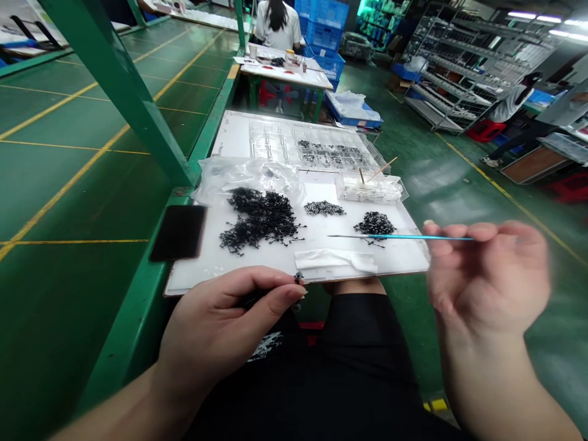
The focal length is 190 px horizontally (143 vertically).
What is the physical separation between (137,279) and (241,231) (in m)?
0.198

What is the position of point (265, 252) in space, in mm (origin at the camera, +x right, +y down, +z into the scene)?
(-58, 91, 419)

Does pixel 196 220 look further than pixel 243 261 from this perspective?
Yes

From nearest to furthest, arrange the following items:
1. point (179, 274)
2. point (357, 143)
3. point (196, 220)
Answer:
point (179, 274), point (196, 220), point (357, 143)

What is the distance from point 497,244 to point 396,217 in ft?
1.419

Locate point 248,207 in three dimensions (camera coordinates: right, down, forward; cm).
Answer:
(-10.6, -4.2, 48.1)

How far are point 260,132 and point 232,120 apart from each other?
0.136 m

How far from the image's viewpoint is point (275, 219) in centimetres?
46.5

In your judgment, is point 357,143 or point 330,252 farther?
point 357,143

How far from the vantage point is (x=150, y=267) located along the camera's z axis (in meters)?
0.390

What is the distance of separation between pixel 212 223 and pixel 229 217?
0.131 ft

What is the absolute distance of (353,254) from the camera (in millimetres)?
430

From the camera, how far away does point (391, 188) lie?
55.7 centimetres

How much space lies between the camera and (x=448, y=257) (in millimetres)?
174

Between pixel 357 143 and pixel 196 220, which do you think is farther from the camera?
pixel 357 143

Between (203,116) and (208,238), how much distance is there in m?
0.690

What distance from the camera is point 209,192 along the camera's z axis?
483mm

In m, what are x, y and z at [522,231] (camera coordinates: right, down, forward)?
(0.184, 0.012, 0.128)

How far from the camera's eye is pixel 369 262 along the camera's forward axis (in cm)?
42.5

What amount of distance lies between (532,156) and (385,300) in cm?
378.3

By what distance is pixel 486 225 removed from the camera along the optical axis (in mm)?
139

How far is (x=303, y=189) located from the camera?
22.30 inches

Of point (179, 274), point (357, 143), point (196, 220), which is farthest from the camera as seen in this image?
point (357, 143)
